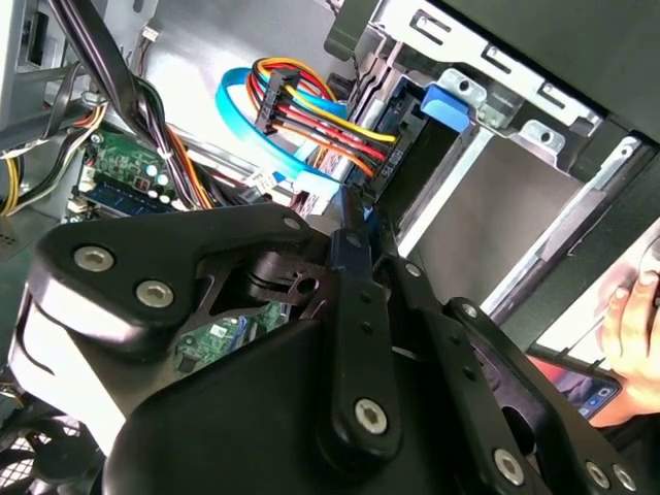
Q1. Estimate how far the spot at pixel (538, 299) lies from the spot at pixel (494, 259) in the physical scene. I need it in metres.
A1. 0.053 m

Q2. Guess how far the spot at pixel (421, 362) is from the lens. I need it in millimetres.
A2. 91 mm

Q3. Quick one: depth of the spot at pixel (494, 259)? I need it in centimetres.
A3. 20.9 cm

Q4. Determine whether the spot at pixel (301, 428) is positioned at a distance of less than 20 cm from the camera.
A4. yes

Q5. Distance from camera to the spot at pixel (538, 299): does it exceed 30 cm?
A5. no

